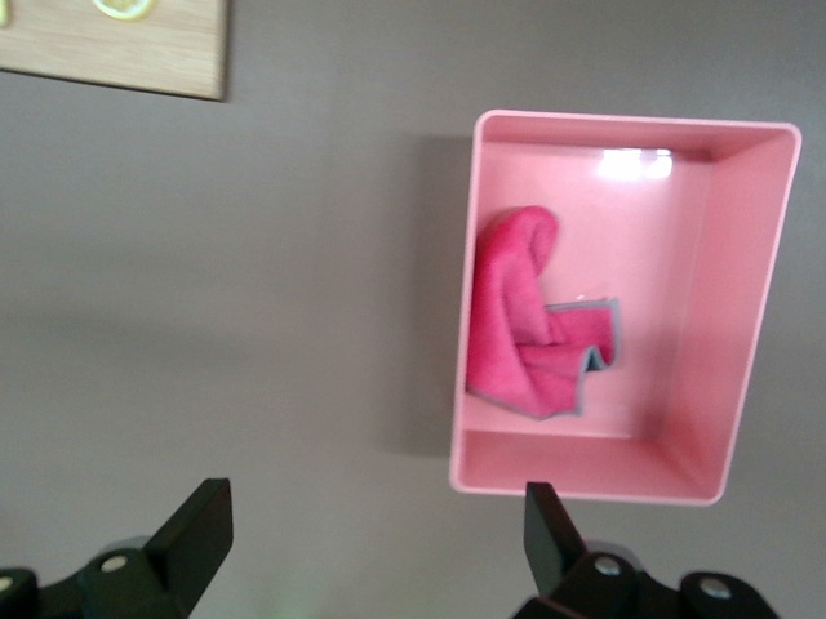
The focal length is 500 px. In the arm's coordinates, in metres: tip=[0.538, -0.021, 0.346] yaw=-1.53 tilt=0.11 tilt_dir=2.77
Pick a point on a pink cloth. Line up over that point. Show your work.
Pink cloth: at (532, 351)
Spot straight below the gripper: (416, 295)
Gap right in the picture ~ 0.118 m
Gap up in the picture ~ -0.057 m
Picture right, in the arm's axes = (cos(yaw), sin(yaw)) = (cos(-1.53), sin(-1.53)) = (0.041, -0.999)
Picture up, in the arm's axes = (-sin(yaw), cos(yaw)) = (0.999, 0.041)
Move = gap right * picture right + gap up * picture up = 0.118 * (0.041, -0.999) + (-0.057) * (0.999, 0.041) = (-0.052, -0.120) m
Target = tip + move = (0.538, -0.021) + (-0.052, -0.120) = (0.486, -0.141) m
Distance to move = sqrt((-0.052)**2 + (-0.120)**2) = 0.131 m
Already lined up (within 0.02 m)? 0.131 >= 0.02, so no
